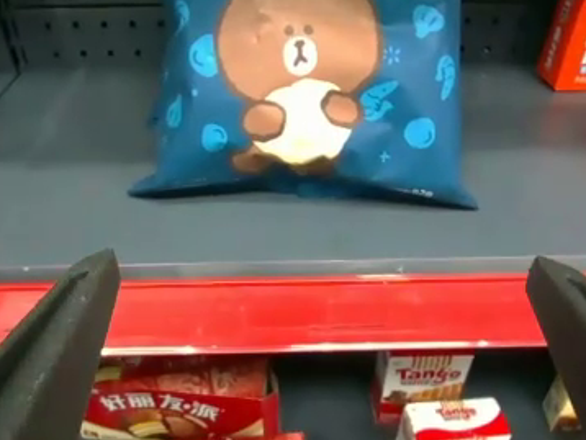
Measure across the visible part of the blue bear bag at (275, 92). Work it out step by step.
Actual size ≈ 17.2 cm
Edges: (161, 89), (459, 99)
Size in pixels = √((459 − 161)² + (99 − 89)²) = 298 px
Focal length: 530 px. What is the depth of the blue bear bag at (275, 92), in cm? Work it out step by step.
Depth = focal length × actual size / size in pixels = 530 × 17.2 / 298 = 30.6 cm
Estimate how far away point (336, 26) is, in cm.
29.2
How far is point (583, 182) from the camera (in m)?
0.34
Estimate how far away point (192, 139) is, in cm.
30.9
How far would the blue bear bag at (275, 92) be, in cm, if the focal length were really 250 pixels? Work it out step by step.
Depth = focal length × actual size / size in pixels = 250 × 17.2 / 298 = 14.4 cm
